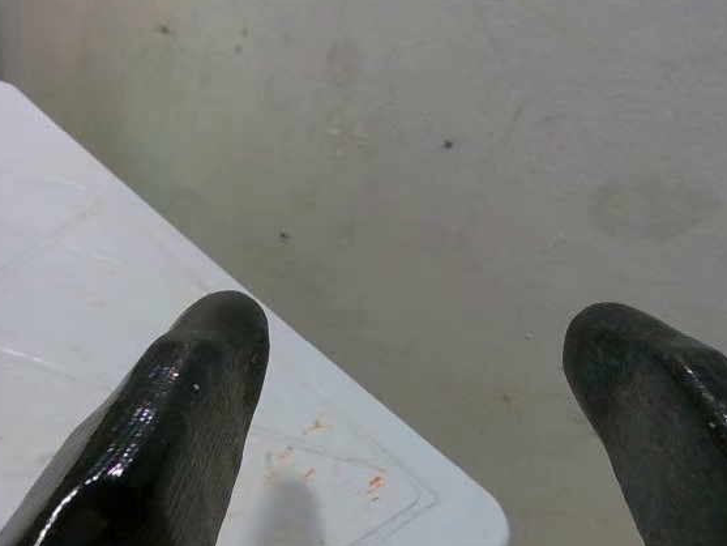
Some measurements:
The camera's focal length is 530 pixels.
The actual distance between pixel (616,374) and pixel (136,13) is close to 98.9 centimeters.
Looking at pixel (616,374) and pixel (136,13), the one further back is pixel (136,13).
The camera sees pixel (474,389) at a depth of 46.6 centimeters.
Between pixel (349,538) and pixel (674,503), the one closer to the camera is pixel (674,503).
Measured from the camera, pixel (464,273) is 46.3 centimeters away.
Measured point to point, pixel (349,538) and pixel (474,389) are 31.2 centimeters apart.
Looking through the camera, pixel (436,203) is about 47.6 centimeters away.
